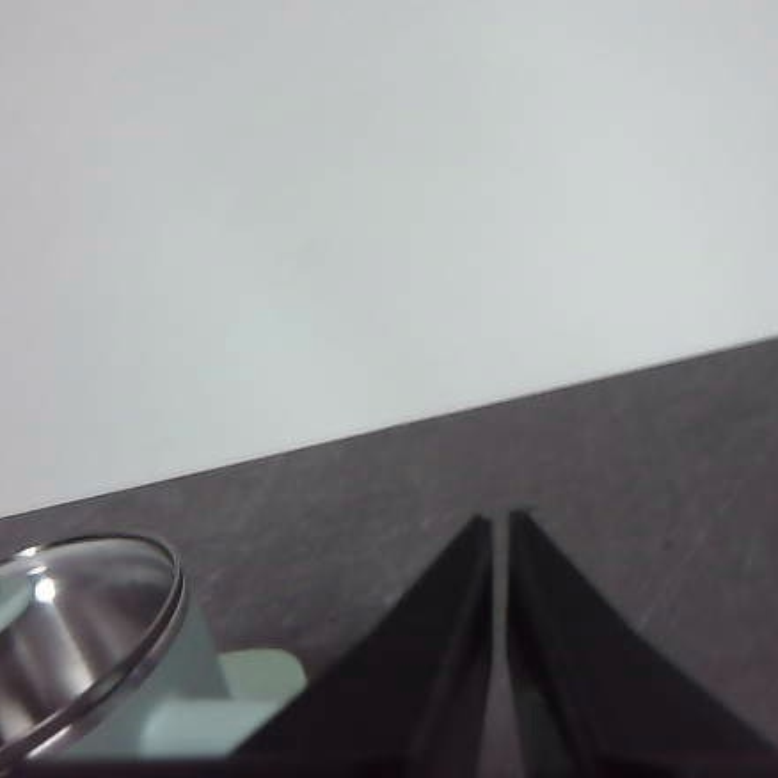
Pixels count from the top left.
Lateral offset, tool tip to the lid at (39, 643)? Just about 20.6 cm left.
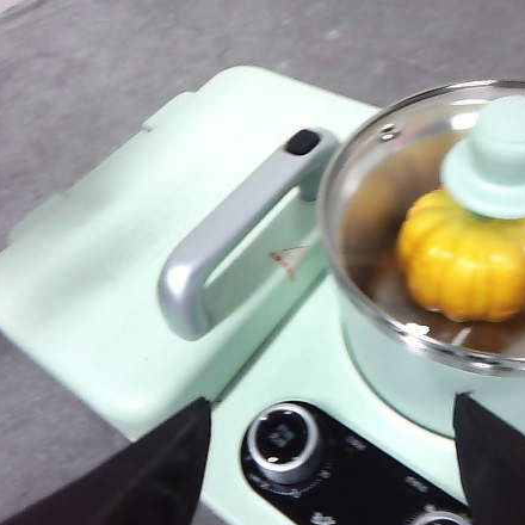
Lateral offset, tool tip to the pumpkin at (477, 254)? Just about 7.3 cm right.
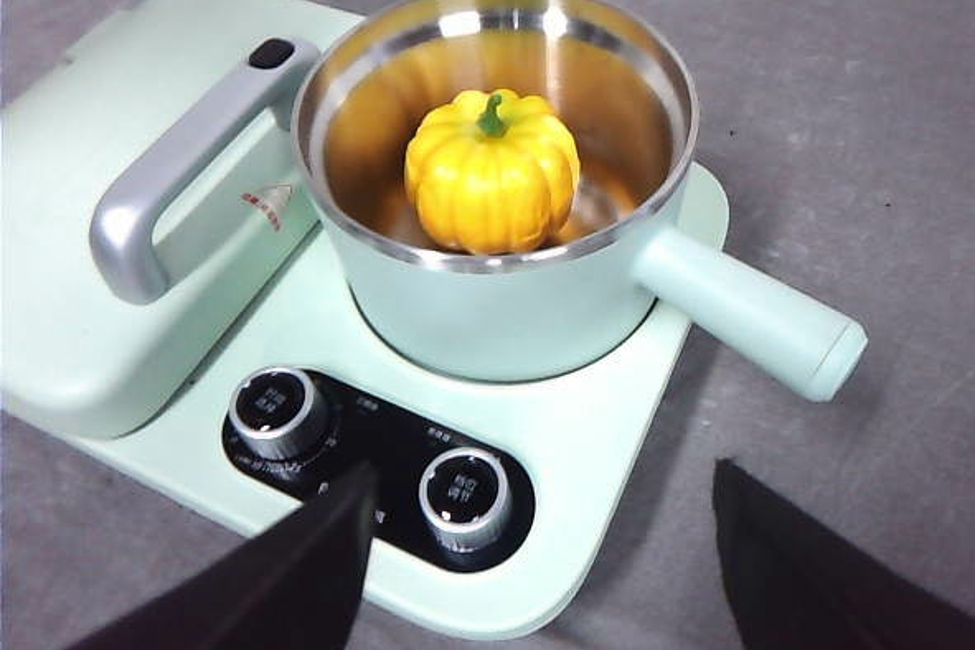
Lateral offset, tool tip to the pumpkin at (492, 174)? Just about 2.1 cm left.
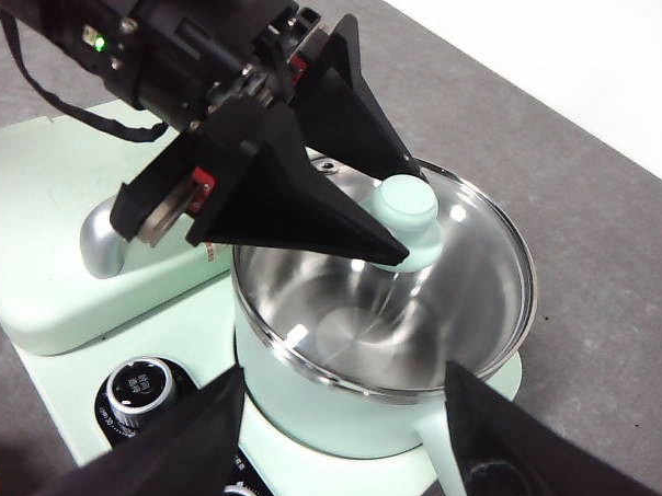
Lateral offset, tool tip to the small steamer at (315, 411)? Just about 1.5 cm left.
